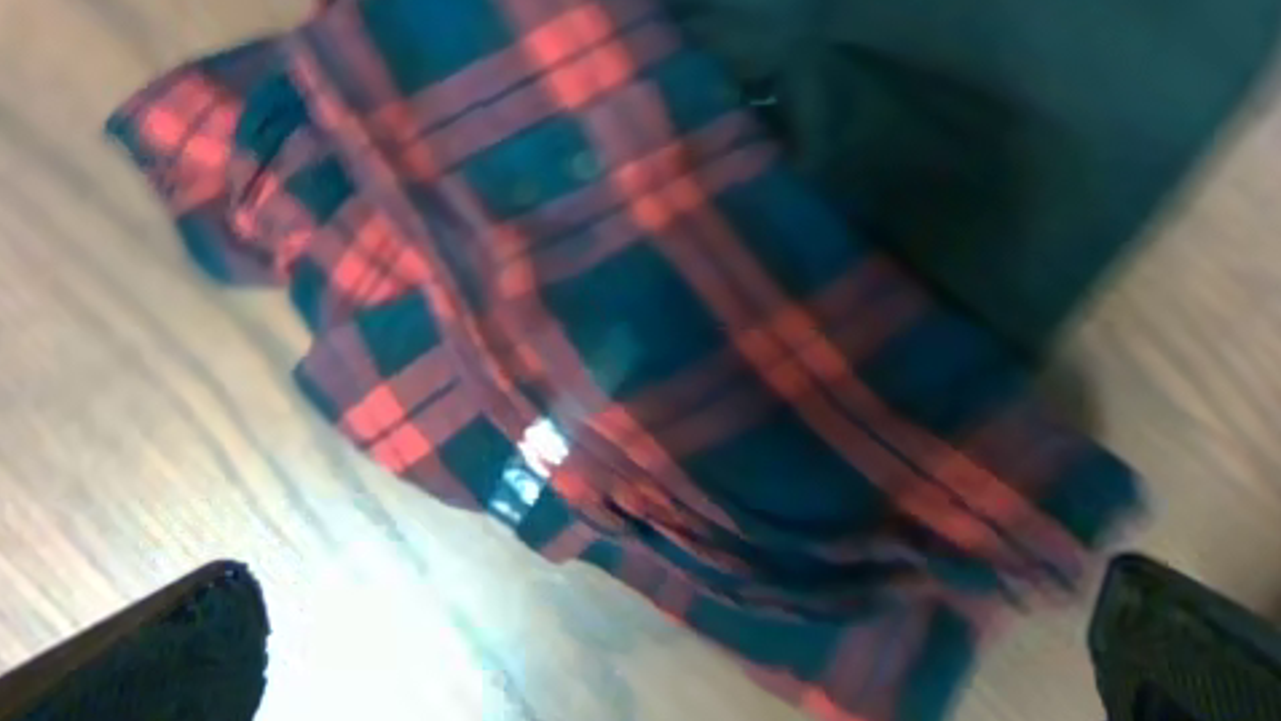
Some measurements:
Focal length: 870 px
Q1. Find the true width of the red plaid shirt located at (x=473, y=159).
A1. 17.0 cm

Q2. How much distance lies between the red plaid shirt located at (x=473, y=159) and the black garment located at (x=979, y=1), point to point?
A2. 19.6 cm

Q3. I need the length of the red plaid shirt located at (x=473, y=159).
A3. 30.5 cm

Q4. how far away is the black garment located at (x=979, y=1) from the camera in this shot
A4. 32.4 cm

